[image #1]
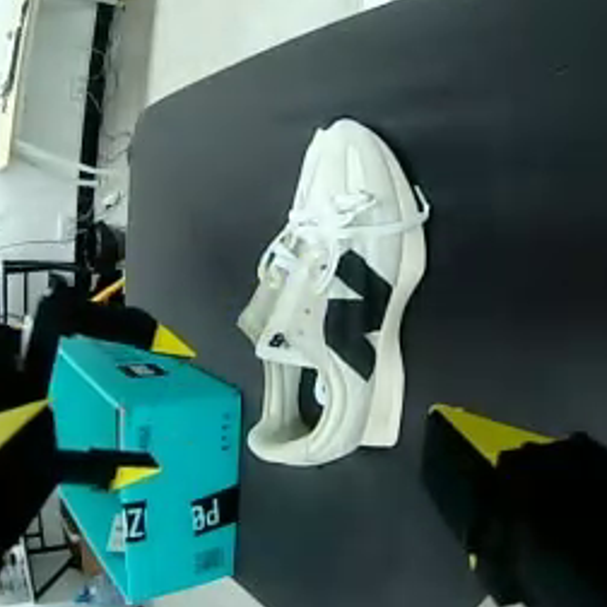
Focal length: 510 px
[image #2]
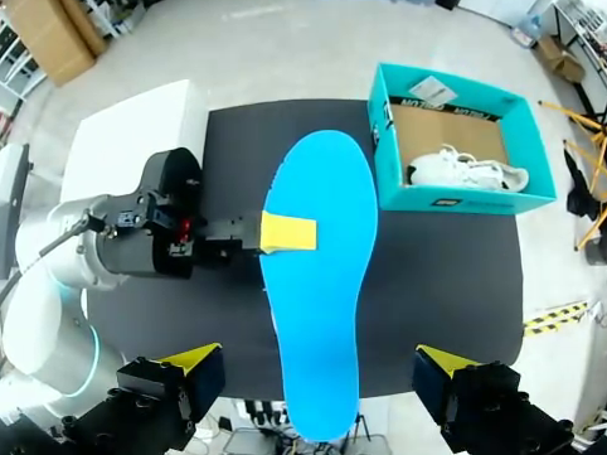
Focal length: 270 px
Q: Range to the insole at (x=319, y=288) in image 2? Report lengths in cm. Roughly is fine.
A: Around 19 cm
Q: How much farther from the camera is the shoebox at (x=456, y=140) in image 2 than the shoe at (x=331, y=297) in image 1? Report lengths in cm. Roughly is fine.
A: 20 cm
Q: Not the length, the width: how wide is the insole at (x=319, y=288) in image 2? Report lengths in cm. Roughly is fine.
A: Around 7 cm
